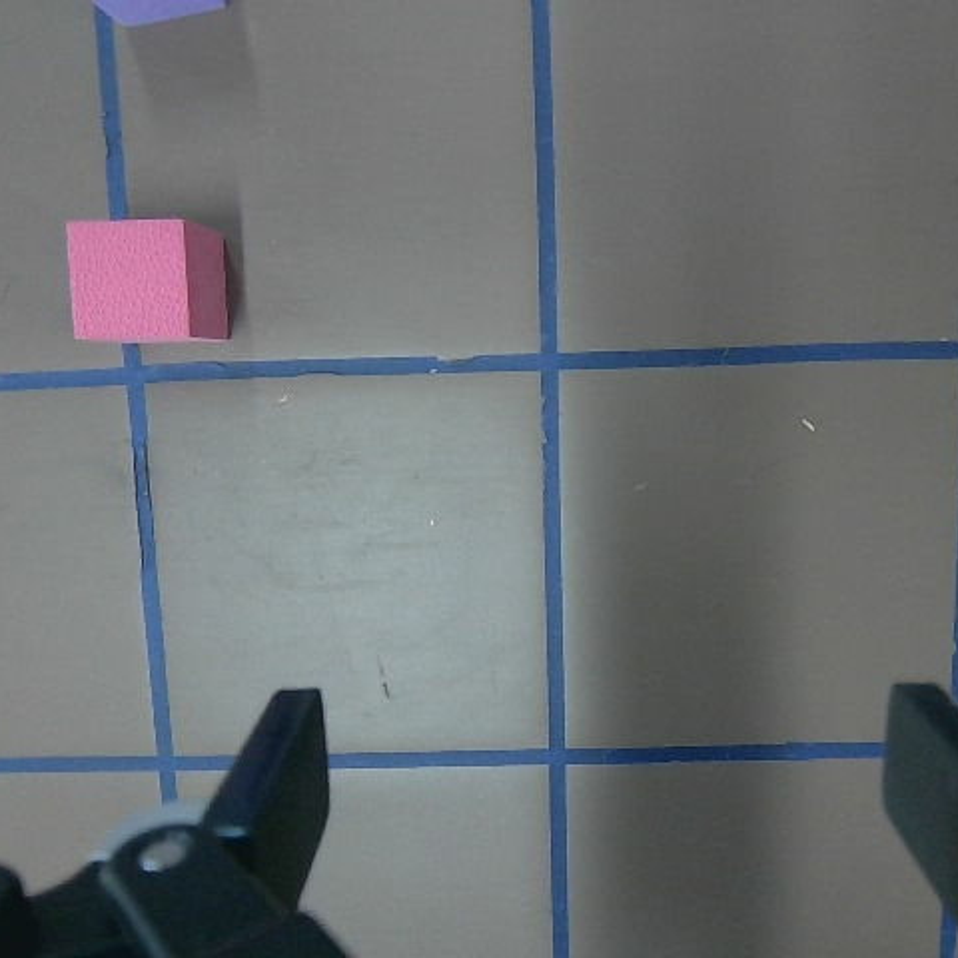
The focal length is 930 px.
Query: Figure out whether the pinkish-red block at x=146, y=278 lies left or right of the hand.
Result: Left, as far as I can tell.
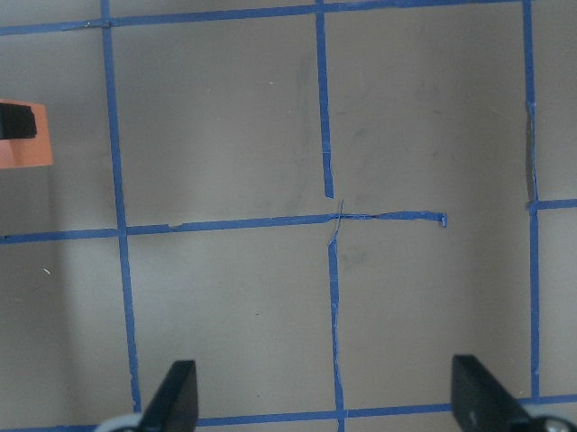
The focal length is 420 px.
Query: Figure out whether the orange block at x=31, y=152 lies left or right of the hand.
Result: Left, as far as I can tell.
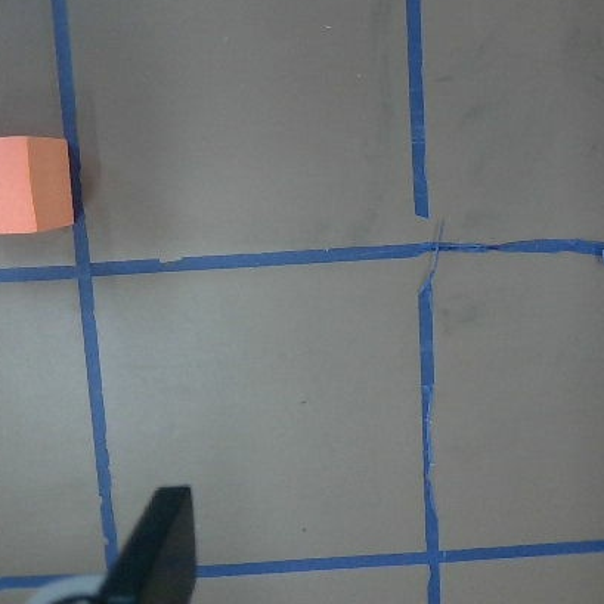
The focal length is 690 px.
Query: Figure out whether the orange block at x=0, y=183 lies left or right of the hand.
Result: Left, as far as I can tell.
